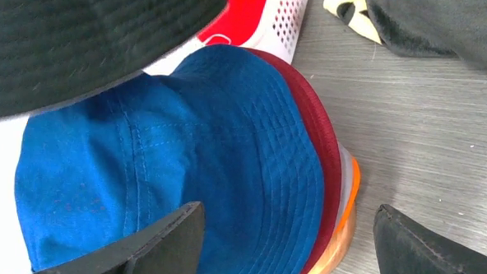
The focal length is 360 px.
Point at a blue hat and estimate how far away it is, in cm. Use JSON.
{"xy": [192, 135], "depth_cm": 20.5}
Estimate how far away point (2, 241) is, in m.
0.71
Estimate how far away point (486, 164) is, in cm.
31.8
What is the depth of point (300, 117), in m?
0.27
